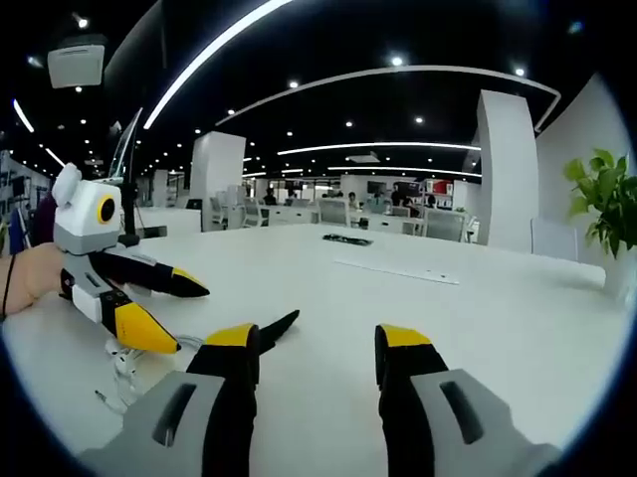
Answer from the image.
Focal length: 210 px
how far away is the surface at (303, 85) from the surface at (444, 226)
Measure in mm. Around 2789 mm
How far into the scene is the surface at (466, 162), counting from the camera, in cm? Around 434.2 cm
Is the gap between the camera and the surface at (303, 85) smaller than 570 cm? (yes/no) Yes
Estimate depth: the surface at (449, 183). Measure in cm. Around 493.9 cm
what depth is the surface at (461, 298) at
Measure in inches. Around 9.0 in
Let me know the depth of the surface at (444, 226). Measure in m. Around 1.756 m
